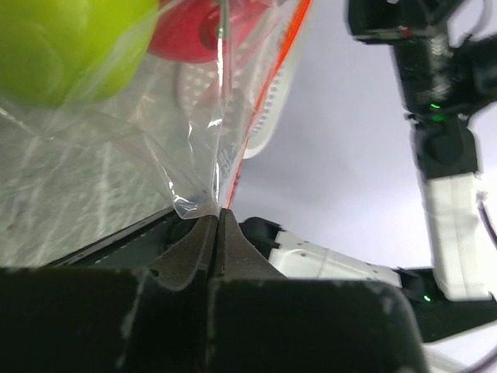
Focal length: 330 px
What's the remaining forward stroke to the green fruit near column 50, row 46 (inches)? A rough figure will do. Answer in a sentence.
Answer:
The along-axis distance from the fingertips to the green fruit near column 50, row 46 works out to 1 inch.
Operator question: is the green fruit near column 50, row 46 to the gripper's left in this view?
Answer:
Yes.
